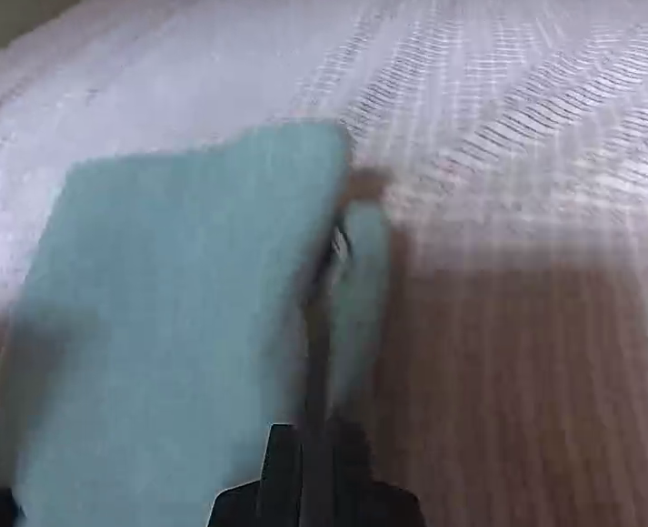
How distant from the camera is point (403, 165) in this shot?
0.293 meters

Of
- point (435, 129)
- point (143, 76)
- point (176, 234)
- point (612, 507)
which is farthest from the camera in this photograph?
point (143, 76)

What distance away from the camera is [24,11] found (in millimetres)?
2064

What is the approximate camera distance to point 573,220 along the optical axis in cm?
23.7

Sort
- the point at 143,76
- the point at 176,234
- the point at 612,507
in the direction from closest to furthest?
1. the point at 612,507
2. the point at 176,234
3. the point at 143,76

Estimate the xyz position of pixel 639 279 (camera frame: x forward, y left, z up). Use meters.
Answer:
(0.203, -0.129, -0.005)

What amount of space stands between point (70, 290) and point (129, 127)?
238 millimetres

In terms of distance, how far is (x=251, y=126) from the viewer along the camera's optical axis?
1.205 feet

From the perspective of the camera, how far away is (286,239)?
20.9 centimetres

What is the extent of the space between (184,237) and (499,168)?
0.160 metres

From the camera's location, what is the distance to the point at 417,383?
0.189m

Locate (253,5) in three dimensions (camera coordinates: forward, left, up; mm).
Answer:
(651, 87, 325)

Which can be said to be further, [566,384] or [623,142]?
[623,142]

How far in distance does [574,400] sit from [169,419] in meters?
0.135

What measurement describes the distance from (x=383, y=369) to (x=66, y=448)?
118mm

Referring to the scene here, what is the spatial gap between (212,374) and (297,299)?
0.039 meters

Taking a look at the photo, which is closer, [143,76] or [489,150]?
[489,150]

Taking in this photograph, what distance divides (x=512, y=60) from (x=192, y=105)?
24.7cm

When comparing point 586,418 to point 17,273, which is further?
point 17,273

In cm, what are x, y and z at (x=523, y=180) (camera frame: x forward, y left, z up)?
(26.5, -9.9, 4.2)

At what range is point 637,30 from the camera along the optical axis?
1.346 feet

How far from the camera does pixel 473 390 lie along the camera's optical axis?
7.16 inches

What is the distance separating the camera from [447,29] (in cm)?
45.4
